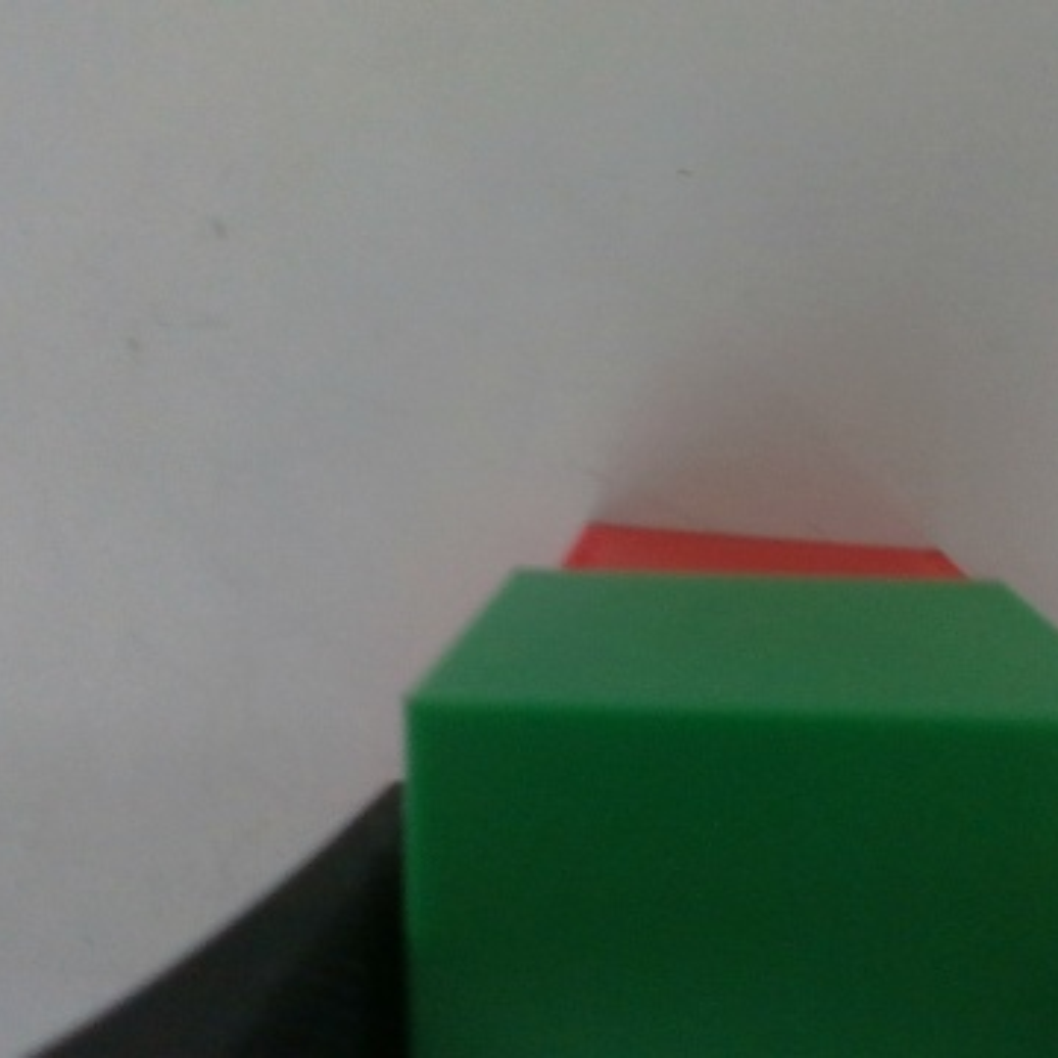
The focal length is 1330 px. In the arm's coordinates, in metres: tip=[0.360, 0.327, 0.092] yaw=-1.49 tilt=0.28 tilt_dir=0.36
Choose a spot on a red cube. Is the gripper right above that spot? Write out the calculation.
Red cube: at (759, 553)
Spot straight below the gripper: (750, 883)
Error right in the image ≈ -0.001 m
Error up in the image ≈ 0.023 m
Image right, in the arm's axes = (cos(yaw), sin(yaw)) = (cos(-1.49), sin(-1.49)) = (0.081, -0.997)
Image up, in the arm's axes = (-sin(yaw), cos(yaw)) = (0.997, 0.081)
Move = error right × image right + error up × image up = -0.001 × (0.081, -0.997) + 0.023 × (0.997, 0.081) = (0.023, 0.003) m
Goal = tip + move = (0.360, 0.327) + (0.023, 0.003) = (0.383, 0.330) m
Distance to move = √(0.023² + 0.003²) = 0.023 m
Lined up (within 0.02 m)? 0.023 ≥ 0.02, so no
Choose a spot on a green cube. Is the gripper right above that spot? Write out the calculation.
Green cube: at (783, 856)
Spot straight below the gripper: (750, 883)
Error right in the image ≈ 0.003 m
Error up in the image ≈ 0.012 m
Image right, in the arm's axes = (cos(yaw), sin(yaw)) = (cos(-1.49), sin(-1.49)) = (0.081, -0.997)
Image up, in the arm's axes = (-sin(yaw), cos(yaw)) = (0.997, 0.081)
Move = error right × image right + error up × image up = 0.003 × (0.081, -0.997) + 0.012 × (0.997, 0.081) = (0.012, -0.002) m
Goal = tip + move = (0.360, 0.327) + (0.012, -0.002) = (0.372, 0.325) m
Distance to move = √(0.012² + (-0.002)²) = 0.012 m
Lined up (within 0.02 m)? 0.012 < 0.02, so yes
